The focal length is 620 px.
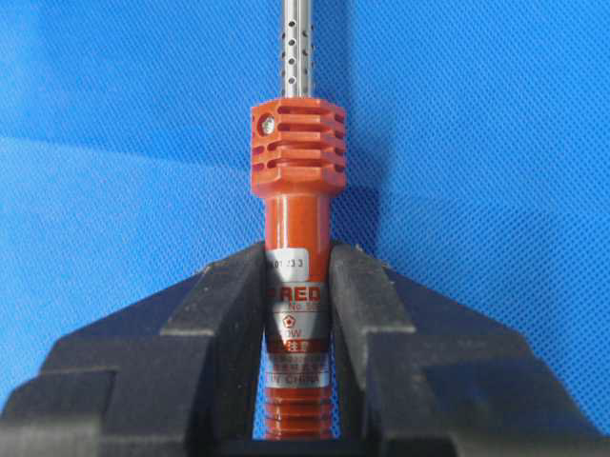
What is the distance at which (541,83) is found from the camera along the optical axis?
0.516ft

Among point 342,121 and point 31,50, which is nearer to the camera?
point 342,121

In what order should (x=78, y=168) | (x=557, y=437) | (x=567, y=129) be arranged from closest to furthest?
1. (x=557, y=437)
2. (x=567, y=129)
3. (x=78, y=168)

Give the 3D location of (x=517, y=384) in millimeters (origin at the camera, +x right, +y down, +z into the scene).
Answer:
(26, 17, 74)

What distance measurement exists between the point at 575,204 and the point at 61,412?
128 millimetres

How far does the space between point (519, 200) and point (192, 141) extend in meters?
0.089

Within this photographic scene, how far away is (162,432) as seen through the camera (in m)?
0.065

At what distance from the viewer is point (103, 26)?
183mm

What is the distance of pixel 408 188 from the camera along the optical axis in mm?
160

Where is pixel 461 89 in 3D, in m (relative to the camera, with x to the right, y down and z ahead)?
(0.042, -0.039, 0.161)

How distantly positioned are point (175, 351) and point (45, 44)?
143mm

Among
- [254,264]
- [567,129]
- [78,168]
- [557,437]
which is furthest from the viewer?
[78,168]

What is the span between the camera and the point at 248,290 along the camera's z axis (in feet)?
0.394

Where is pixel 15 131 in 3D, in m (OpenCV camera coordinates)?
(-0.085, -0.032, 0.185)

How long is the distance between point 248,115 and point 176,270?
0.047 metres

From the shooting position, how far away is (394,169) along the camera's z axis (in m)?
0.161

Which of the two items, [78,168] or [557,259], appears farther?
[78,168]

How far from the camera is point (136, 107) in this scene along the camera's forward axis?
0.178 m

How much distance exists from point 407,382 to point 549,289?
0.292 ft

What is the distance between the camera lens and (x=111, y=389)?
7.2 cm

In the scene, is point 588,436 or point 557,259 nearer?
point 588,436

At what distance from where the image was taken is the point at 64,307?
0.570 feet

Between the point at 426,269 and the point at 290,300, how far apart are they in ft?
0.123
